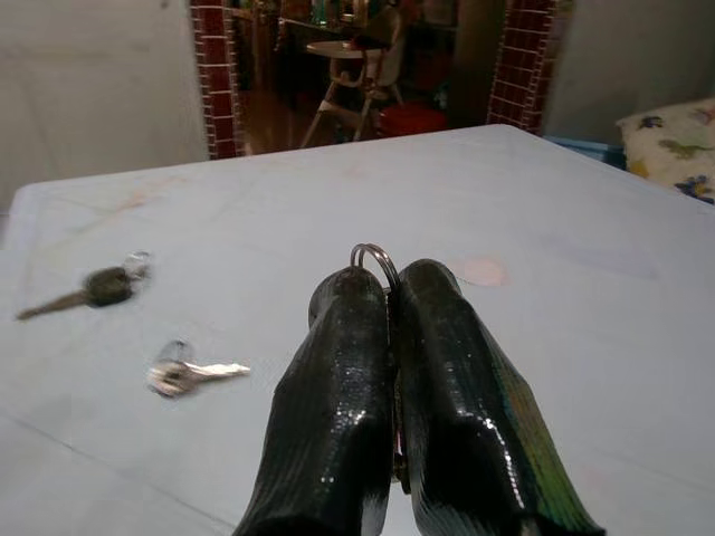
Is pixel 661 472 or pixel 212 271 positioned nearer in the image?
pixel 661 472

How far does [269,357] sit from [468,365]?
251 millimetres

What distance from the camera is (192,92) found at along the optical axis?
3.047 feet

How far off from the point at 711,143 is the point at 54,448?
1.276m

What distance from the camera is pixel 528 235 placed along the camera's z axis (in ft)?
1.537

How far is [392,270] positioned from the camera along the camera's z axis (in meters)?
0.107

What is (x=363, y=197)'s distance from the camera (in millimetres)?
535

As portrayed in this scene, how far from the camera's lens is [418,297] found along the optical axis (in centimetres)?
8.2

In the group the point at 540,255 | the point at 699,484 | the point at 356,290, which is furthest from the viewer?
the point at 540,255

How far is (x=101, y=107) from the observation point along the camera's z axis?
88.5 cm

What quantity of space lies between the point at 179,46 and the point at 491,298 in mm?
824

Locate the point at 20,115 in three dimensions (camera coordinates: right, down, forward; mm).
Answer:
(-625, -268, 854)

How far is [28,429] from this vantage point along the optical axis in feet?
0.811

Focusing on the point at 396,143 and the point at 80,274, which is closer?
the point at 80,274

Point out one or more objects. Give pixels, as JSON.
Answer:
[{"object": "metal key ring", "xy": [378, 256]}]

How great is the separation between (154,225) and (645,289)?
461 millimetres

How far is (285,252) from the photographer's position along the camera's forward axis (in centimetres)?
41.8

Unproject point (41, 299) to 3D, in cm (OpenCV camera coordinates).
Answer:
(-23.7, 3.1, 34.4)
